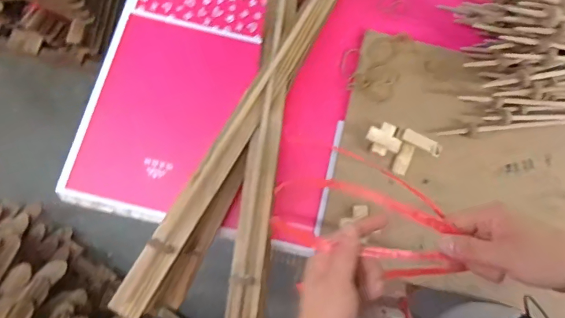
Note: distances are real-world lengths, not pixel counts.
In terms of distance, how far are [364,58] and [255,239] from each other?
1.468 feet

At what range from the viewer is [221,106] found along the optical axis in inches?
41.05

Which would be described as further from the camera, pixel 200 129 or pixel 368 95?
pixel 200 129

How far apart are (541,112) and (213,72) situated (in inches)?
29.11

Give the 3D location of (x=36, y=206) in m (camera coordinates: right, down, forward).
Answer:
(-0.750, 0.141, 1.258)

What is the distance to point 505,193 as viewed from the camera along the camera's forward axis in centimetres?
79.6

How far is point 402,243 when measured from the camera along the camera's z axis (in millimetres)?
737

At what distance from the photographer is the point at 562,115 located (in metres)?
0.799

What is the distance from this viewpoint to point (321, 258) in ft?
1.382

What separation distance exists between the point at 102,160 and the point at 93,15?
1.764 feet

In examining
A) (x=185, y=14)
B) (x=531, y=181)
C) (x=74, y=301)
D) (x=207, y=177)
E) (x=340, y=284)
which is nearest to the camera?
(x=340, y=284)

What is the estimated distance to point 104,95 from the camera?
85.9cm

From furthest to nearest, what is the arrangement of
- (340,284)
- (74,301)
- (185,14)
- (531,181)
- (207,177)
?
(74,301) > (185,14) > (531,181) > (207,177) > (340,284)

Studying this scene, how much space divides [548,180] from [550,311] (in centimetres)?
26.8

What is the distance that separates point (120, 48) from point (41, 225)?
0.674 m

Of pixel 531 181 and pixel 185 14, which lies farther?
pixel 185 14

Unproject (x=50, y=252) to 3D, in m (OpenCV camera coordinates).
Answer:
(-0.687, 0.273, 1.233)

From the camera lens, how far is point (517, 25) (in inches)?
27.60

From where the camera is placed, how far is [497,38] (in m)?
0.757

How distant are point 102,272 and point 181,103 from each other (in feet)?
1.977

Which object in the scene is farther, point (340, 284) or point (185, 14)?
point (185, 14)

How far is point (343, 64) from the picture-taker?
846 millimetres

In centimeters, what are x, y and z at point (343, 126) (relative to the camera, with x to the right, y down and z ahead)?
(12.7, -6.8, 82.2)
